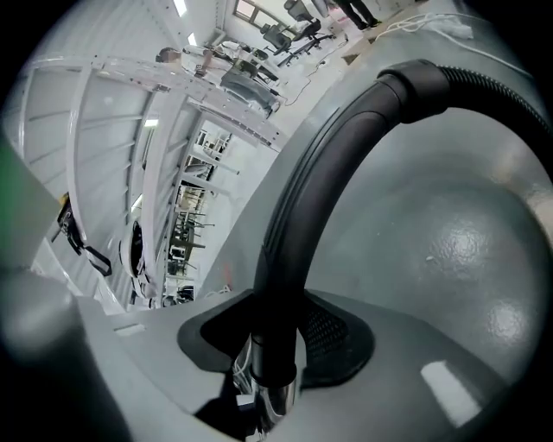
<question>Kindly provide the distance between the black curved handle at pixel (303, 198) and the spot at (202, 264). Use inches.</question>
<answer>66.7 in</answer>
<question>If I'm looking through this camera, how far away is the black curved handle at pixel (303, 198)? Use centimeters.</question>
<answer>6.4 cm</answer>
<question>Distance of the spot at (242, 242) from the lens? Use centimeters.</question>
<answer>43.4 cm</answer>
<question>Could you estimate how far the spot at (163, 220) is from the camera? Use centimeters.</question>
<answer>82.5 cm</answer>
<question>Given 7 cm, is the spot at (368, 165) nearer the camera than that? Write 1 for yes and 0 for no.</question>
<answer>0</answer>
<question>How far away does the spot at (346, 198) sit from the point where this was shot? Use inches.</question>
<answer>7.9 in</answer>
